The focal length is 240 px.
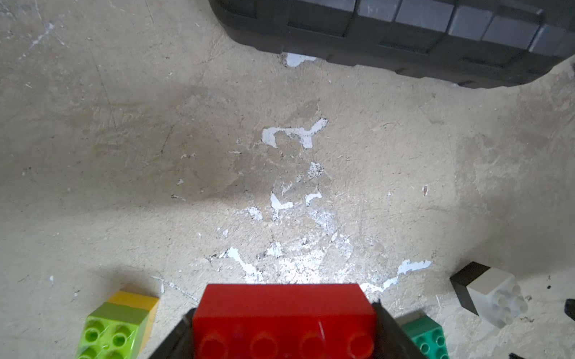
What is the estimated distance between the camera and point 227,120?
20.6cm

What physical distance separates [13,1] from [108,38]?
67 mm

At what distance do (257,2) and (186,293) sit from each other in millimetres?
205

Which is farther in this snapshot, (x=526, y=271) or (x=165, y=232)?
(x=526, y=271)

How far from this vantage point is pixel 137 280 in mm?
192

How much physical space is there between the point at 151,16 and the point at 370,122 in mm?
204

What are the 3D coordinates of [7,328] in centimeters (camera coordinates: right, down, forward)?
(-20.7, 10.3, 17.7)

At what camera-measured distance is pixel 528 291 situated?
0.824ft

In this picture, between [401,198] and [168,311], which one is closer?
[168,311]

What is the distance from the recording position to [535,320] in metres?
0.252

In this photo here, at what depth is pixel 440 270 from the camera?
0.771 ft

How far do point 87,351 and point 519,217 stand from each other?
1.271ft

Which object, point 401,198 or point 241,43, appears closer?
point 241,43

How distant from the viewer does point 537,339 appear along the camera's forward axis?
0.252m

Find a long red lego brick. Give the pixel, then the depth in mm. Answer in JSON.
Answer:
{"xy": [283, 343], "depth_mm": 78}

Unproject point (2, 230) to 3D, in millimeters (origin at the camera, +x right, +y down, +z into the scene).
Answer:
(-210, 35, 178)

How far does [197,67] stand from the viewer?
20.3 centimetres

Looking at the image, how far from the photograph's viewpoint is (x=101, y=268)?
0.188m
